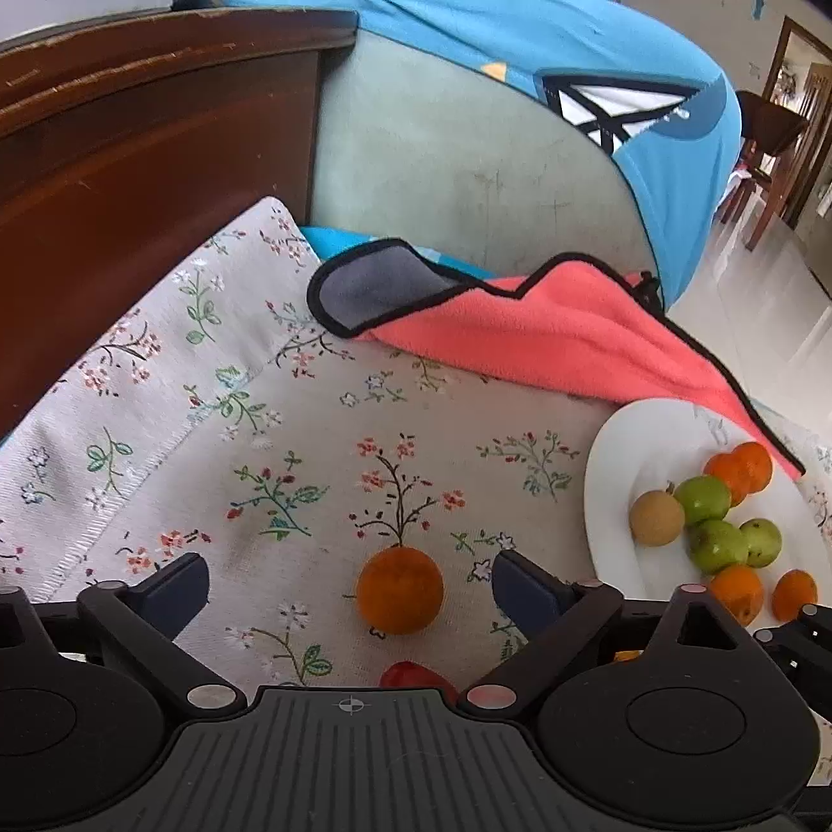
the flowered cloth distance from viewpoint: 21.4cm.
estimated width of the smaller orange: 3.1cm.
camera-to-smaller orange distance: 15.4cm.
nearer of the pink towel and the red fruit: The red fruit.
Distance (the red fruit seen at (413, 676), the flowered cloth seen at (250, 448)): 12.1cm.
